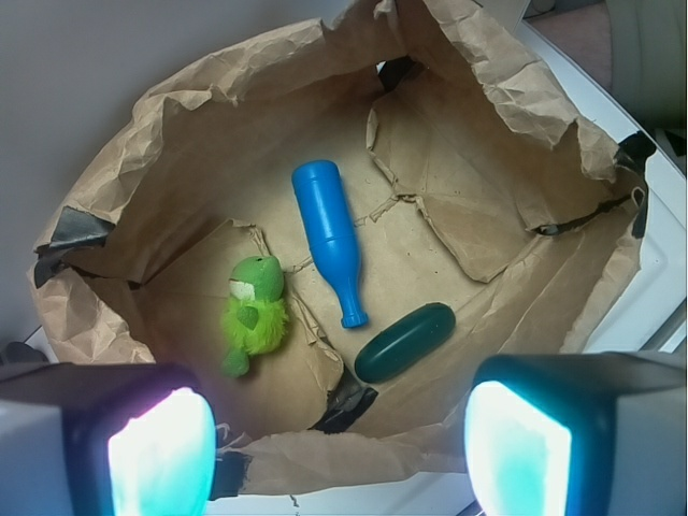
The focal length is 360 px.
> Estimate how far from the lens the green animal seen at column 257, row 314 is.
21.5 centimetres.
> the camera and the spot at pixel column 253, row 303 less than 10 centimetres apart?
No.
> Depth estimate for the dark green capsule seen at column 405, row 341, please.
22.1 centimetres.
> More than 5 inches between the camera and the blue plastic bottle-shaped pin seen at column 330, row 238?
Yes.
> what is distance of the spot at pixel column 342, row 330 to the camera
24.1 centimetres.
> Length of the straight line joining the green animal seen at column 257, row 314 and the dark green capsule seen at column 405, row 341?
9.3 centimetres.
